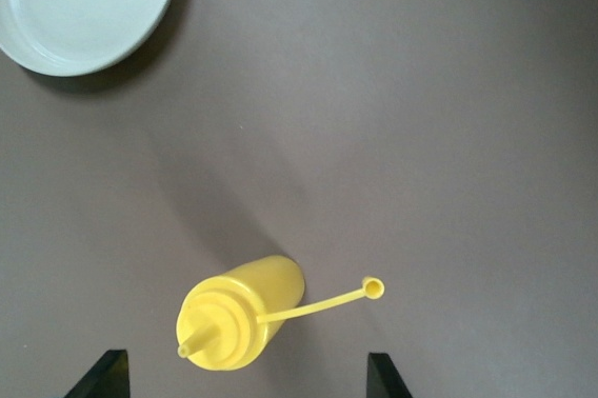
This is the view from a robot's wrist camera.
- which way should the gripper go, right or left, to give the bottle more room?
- Right.
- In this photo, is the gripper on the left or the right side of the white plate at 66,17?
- Right.
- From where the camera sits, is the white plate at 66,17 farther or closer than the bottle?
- Farther.
